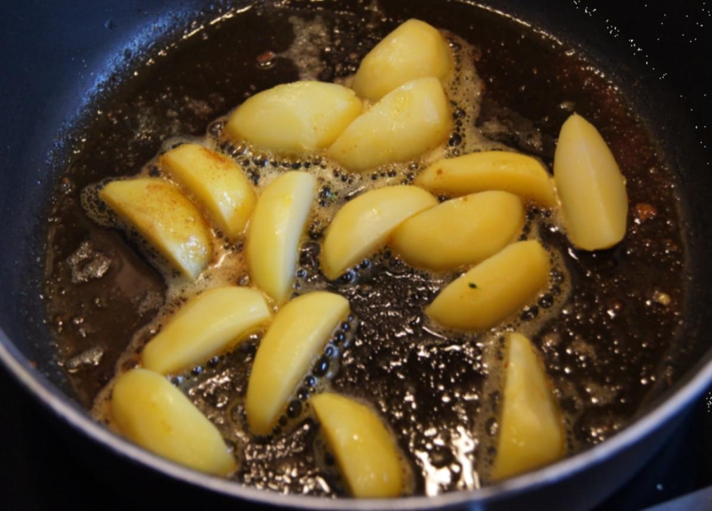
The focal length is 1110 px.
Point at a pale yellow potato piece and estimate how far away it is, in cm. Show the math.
Position in the image: (526, 413)
Opposite edges: (522, 335), (526, 470)
Size in pixels = sqrt((526 - 522)^2 + (470 - 335)^2) = 135 px
Actual size ≈ 4.5 cm
Depth = focal length * actual size / size in pixels = 1110 * 4.5 / 135 = 37.0 cm
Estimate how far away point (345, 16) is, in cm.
52.2
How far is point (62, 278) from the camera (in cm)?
43.1
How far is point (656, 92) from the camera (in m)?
0.490
